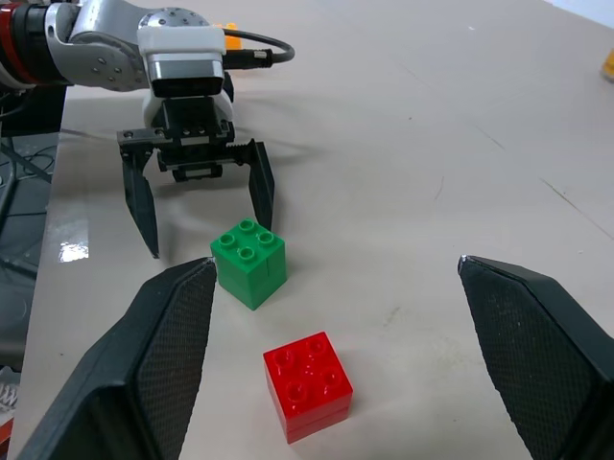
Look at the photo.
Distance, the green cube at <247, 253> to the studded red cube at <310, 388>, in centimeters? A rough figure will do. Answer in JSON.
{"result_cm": 8}
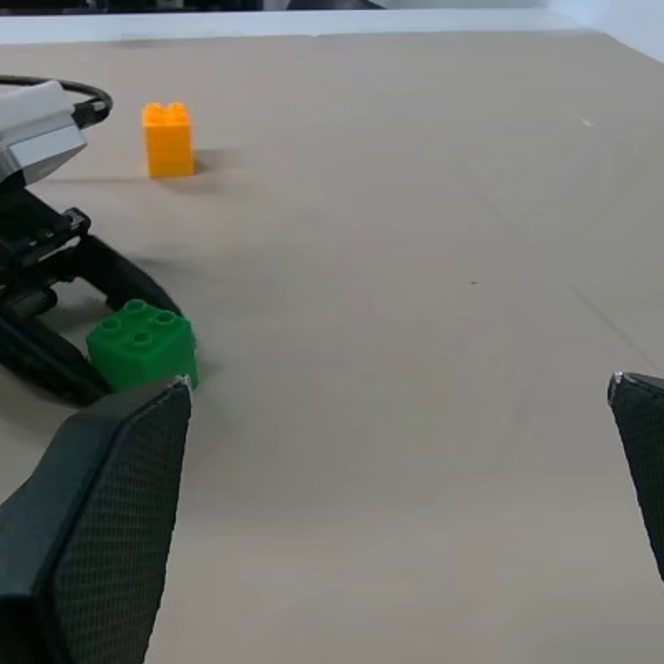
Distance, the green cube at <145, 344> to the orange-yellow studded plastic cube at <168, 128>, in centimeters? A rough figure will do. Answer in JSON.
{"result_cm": 23}
